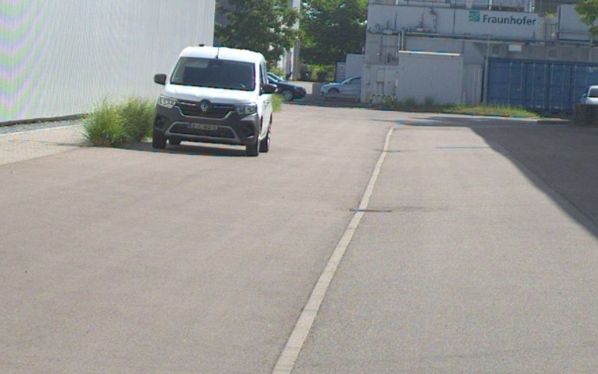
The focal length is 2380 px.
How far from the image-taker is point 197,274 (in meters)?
17.3

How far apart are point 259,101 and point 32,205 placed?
16.7 m

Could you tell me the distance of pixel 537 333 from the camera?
571 inches

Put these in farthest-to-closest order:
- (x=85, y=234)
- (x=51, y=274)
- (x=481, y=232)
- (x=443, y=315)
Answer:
(x=481, y=232) > (x=85, y=234) > (x=51, y=274) > (x=443, y=315)

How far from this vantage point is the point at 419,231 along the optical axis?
24057 mm

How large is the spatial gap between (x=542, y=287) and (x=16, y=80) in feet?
84.3

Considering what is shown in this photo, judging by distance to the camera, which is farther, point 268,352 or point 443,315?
point 443,315

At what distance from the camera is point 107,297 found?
50.3 ft

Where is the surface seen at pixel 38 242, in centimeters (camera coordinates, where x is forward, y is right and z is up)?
(1895, -206, -44)

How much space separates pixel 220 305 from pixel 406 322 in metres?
1.23

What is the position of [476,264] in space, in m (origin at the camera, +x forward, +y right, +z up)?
(19.61, 1.46, -0.63)

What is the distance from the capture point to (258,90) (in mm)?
40523

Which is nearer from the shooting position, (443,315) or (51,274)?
(443,315)

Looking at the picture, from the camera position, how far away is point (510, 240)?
74.7 ft

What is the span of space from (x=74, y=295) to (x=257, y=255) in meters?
4.31

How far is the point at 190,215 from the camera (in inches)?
953

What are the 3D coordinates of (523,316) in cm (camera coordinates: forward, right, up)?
(1561, 147, -84)

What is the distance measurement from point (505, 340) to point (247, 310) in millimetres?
1951

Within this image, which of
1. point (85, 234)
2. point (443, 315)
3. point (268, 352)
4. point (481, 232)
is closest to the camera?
point (268, 352)

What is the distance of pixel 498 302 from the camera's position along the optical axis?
16.4 meters

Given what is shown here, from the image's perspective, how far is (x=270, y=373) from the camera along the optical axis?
40.5ft

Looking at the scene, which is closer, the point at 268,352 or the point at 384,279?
the point at 268,352

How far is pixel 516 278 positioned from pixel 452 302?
86.3 inches
